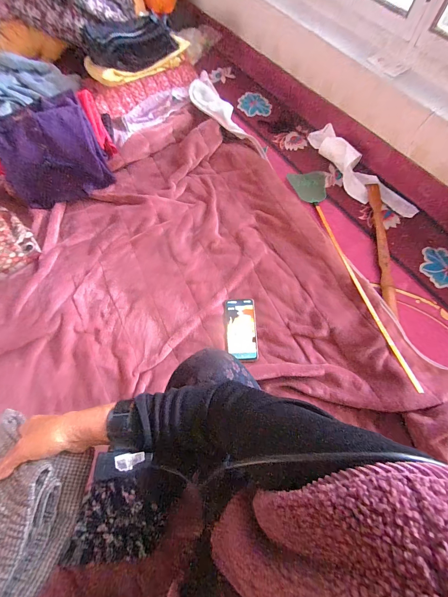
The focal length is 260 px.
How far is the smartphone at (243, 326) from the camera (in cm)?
68.6
